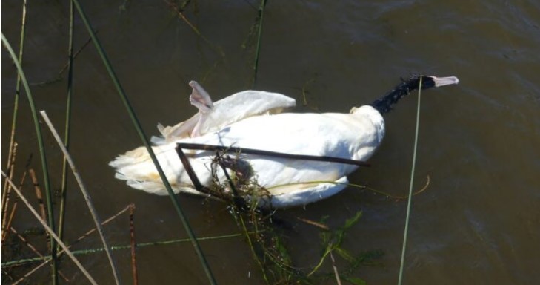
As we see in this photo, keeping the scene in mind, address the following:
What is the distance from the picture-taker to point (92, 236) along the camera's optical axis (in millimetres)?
3736

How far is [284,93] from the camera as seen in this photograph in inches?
186

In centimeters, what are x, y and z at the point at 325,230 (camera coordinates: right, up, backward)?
(39, -62, -405)

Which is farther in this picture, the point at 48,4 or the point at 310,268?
the point at 48,4

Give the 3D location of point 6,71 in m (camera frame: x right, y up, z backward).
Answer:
(-2.00, 0.54, -4.36)

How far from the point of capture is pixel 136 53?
4.70 meters

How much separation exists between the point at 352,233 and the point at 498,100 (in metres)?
1.98

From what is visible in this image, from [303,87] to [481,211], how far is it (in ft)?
5.57

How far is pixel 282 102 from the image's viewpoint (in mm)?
3926

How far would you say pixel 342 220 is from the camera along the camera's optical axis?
416 cm

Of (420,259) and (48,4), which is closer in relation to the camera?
(420,259)

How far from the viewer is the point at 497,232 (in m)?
4.30

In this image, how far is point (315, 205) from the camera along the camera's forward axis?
420cm

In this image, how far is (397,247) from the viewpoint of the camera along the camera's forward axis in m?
4.13

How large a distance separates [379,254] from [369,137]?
2.64ft

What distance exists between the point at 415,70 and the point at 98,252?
310 cm

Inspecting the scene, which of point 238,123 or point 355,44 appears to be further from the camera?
point 355,44

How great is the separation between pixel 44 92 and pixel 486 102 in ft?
12.0

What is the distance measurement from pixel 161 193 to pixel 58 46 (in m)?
1.71

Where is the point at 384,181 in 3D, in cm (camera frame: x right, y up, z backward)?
(88, -30, -445)

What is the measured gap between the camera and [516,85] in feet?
17.0
